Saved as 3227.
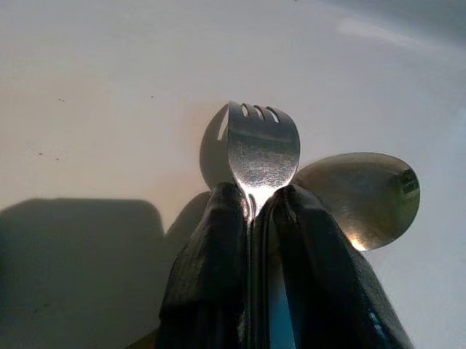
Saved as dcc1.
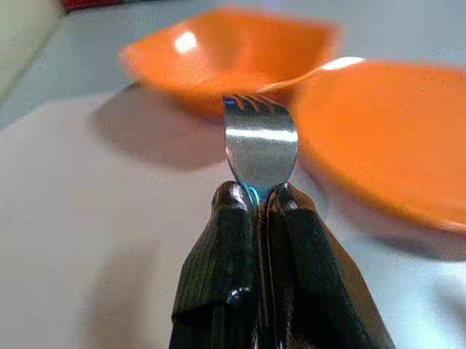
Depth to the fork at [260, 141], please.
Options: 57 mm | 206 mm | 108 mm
108 mm
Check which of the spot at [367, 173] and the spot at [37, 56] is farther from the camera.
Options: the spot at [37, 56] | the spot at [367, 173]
the spot at [37, 56]
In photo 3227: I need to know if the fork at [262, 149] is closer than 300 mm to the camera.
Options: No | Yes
Yes
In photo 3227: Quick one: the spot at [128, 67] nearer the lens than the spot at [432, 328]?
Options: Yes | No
No
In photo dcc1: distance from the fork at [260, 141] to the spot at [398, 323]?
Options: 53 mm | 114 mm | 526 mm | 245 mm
114 mm
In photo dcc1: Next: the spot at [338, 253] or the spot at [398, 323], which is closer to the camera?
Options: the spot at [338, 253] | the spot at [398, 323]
the spot at [338, 253]
